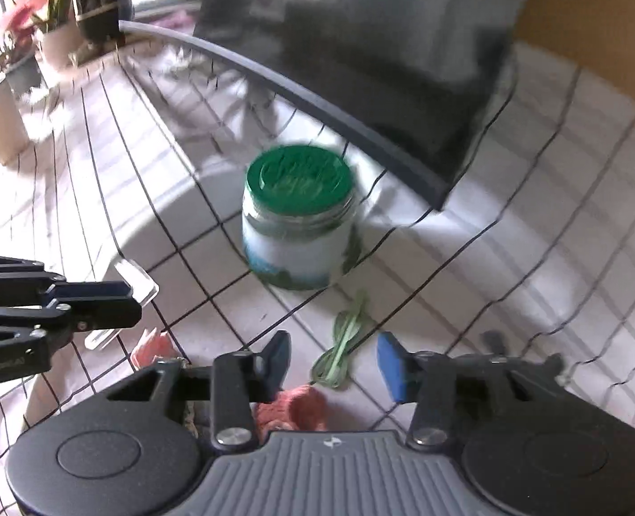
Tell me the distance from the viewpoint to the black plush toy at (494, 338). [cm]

The camera is 21.0 centimetres from the black plush toy at (494, 338).

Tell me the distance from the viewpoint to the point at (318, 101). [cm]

The camera is 20.1 centimetres from the point at (318, 101).

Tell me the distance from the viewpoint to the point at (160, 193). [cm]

The camera is 23.0 centimetres from the point at (160, 193).

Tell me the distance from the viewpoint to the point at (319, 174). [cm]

The camera is 18.7 centimetres from the point at (319, 174).

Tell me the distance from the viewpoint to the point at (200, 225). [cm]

The camera is 24.3 centimetres from the point at (200, 225).

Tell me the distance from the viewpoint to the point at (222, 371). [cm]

The camera is 8.0 centimetres from the point at (222, 371).

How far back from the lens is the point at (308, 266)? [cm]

19.7 centimetres.

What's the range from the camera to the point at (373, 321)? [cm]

It's roughly 21.9 centimetres from the lens.

